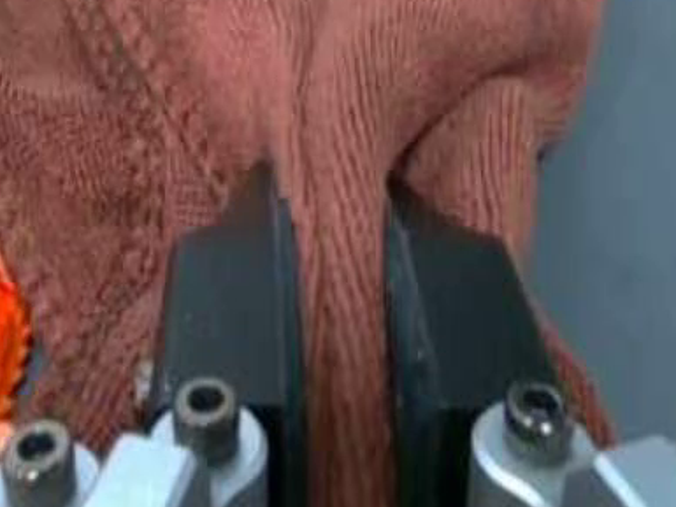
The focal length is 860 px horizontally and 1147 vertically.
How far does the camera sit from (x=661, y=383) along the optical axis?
141 millimetres

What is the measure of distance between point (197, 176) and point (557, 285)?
0.206 ft

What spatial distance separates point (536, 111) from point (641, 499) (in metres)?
0.090

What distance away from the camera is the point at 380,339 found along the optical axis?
11.7 centimetres

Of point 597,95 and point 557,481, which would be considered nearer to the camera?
point 557,481

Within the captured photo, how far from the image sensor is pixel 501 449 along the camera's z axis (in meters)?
0.088

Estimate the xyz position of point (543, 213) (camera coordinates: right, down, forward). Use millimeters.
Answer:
(37, -6, 159)

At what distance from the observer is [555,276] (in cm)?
15.2

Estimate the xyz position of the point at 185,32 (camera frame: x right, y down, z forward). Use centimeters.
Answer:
(-2.6, -2.8, 14.3)

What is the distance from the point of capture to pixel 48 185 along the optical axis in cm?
14.2

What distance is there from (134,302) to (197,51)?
3.3cm

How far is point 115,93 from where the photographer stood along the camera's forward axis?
14.7 cm

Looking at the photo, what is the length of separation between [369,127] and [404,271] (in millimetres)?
27

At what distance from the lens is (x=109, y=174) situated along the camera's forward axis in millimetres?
143

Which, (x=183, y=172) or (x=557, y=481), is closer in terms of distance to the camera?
(x=557, y=481)

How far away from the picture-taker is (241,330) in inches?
3.79

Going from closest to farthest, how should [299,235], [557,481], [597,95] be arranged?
[557,481]
[299,235]
[597,95]

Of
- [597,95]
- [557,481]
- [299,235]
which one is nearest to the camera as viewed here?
[557,481]

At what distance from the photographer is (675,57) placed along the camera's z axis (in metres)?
0.187

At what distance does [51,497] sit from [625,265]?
0.108 meters

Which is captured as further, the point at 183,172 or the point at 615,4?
the point at 615,4

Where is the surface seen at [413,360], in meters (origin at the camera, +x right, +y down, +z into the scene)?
(0.008, 0.009, 0.102)
